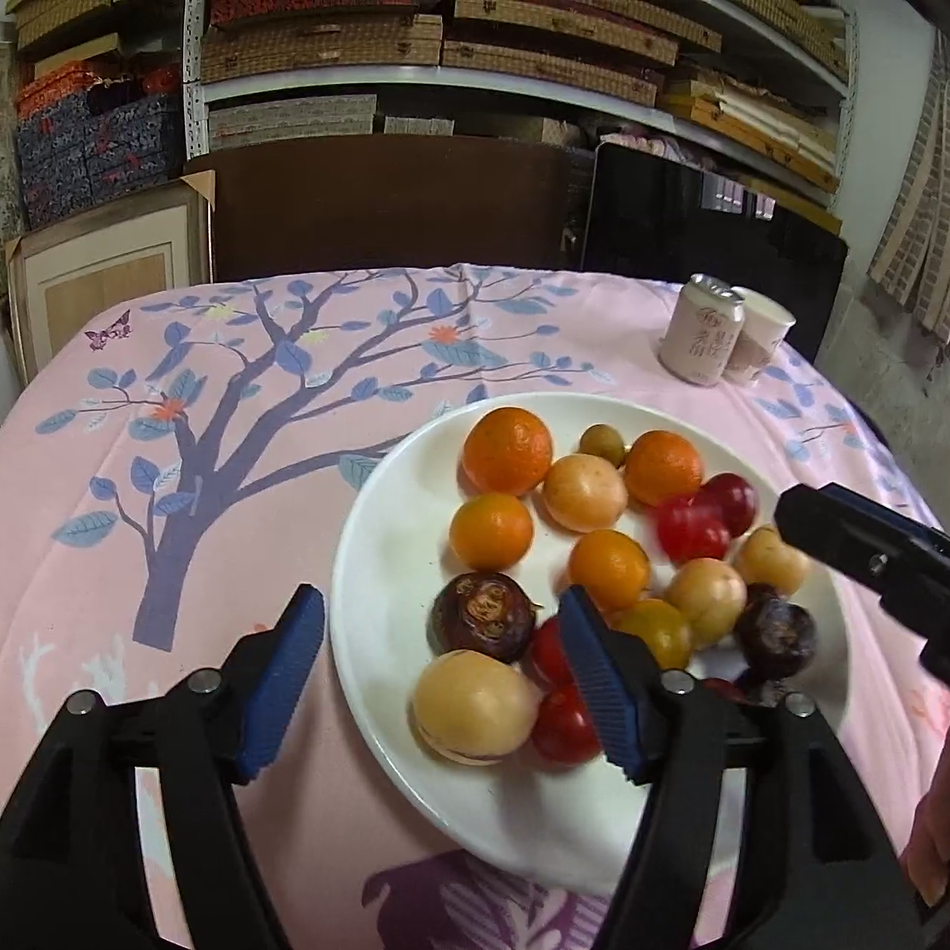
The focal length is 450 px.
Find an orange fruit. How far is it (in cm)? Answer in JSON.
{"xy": [509, 443], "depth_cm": 20.9}
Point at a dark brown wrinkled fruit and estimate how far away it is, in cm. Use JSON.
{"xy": [484, 612], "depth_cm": 16.4}
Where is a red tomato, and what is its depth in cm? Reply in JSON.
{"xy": [562, 736], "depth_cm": 12.8}
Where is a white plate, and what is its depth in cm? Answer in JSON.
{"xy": [562, 829], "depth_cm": 11.6}
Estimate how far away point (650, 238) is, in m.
0.882
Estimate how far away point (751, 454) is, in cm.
29.4
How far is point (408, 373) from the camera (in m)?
0.321
